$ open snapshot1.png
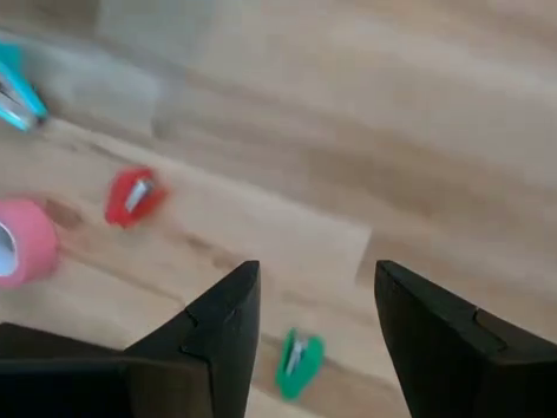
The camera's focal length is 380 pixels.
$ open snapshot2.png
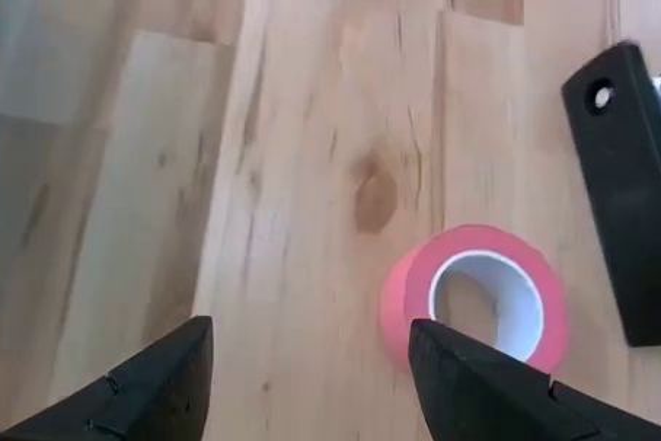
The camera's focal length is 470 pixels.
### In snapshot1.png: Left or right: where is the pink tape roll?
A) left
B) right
A)

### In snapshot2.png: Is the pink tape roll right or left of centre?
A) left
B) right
B)

